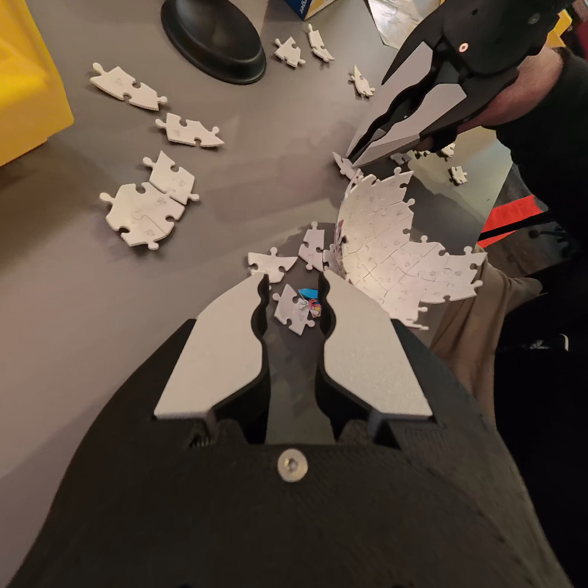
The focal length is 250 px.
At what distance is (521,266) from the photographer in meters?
1.947

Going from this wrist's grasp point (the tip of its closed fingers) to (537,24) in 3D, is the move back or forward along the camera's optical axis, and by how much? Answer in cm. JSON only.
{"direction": "forward", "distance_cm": 3.4}

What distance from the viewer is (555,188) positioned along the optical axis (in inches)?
11.80

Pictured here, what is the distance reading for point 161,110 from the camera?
0.187m

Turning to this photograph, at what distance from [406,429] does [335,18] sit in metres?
0.472

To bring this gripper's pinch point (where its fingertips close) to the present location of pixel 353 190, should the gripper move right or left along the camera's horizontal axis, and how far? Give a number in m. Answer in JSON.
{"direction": "right", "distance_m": 0.047}

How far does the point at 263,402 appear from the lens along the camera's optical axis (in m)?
0.075

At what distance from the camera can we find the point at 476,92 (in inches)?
7.84

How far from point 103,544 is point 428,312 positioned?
0.286m

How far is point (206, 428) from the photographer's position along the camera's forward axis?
0.062 metres

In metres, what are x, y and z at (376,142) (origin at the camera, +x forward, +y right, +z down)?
(0.237, 0.079, -0.145)

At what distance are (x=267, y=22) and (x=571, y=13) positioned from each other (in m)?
1.979

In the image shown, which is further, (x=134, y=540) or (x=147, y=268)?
(x=147, y=268)

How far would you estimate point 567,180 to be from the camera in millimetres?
285

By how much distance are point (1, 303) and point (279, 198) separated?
185 mm

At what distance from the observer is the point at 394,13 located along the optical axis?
0.394 meters

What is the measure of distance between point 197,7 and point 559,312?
0.489 metres

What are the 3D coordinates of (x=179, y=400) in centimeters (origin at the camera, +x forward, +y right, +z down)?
(6.5, -3.0, 2.8)

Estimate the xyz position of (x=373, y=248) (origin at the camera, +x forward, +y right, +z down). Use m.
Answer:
(0.231, 0.074, -0.043)

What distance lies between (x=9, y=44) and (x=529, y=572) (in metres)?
0.229

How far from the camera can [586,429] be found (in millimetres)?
229

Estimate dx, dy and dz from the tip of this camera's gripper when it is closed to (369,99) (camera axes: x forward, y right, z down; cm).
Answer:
(16.8, 9.5, -23.5)

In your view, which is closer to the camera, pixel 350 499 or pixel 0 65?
pixel 350 499

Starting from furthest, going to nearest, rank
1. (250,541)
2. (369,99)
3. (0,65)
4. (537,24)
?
1. (369,99)
2. (537,24)
3. (0,65)
4. (250,541)

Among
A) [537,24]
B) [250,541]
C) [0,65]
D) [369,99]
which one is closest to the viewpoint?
[250,541]

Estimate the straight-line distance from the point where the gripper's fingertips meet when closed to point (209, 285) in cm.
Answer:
6.6

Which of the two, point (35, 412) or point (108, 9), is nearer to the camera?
point (35, 412)
